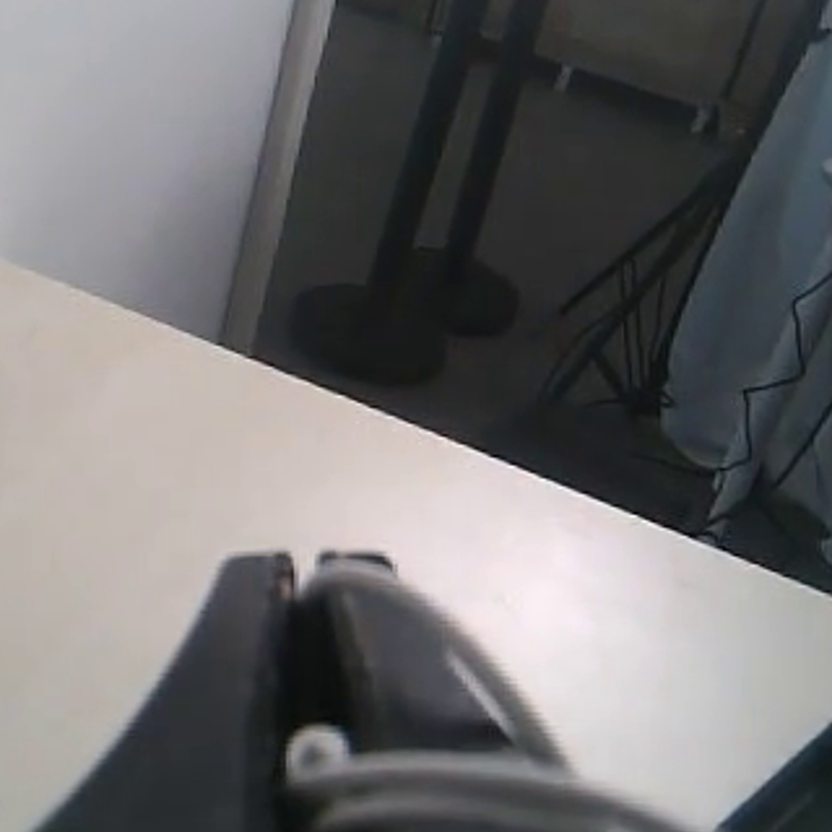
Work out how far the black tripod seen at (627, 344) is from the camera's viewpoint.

252.0 cm

